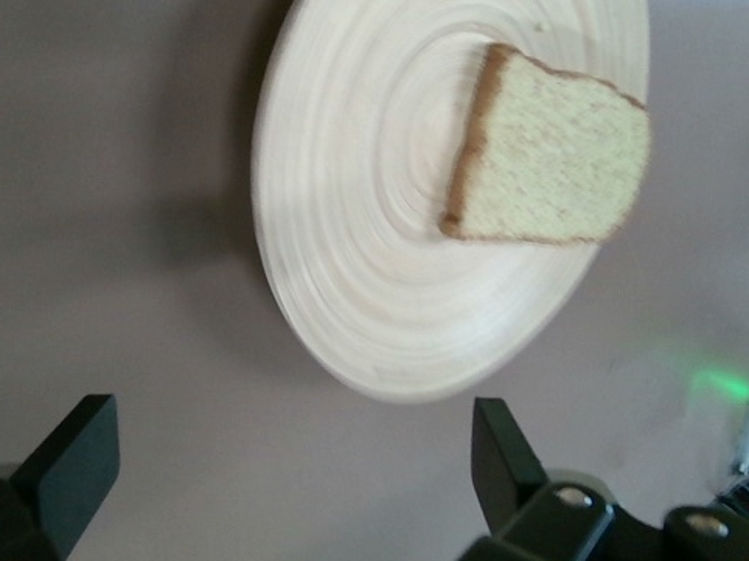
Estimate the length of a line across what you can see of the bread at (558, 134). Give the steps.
True size ~ 11.0 cm
Edges: (530, 241), (575, 73)
Apparent size = sqrt((575 - 530)**2 + (241 - 73)**2) = 174 px
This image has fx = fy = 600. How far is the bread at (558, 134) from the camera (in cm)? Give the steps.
Depth = focal length * true size / apparent size = 600 * 11.0 / 174 = 37.9 cm
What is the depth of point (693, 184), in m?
0.619
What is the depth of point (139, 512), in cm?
30.4
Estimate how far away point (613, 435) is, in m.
0.688
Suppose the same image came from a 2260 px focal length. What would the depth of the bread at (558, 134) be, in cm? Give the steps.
Depth = focal length * true size / apparent size = 2260 * 11.0 / 174 = 142.9 cm
